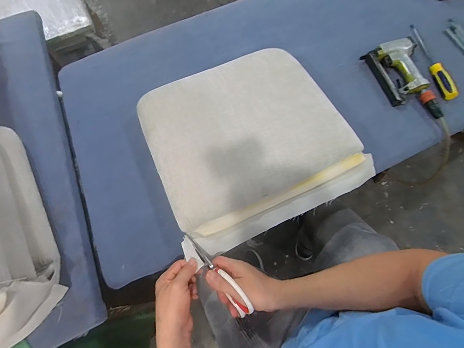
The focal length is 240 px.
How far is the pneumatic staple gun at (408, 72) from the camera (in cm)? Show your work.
Edge pixels: (389, 41), (438, 119)
True size ≈ 24.3 cm
Size in the image = √((438 - 389)² + (119 - 41)²) = 92 px
Distance from the camera = focal length · true size / size in the image = 240 · 24.3 / 92 = 63.4 cm
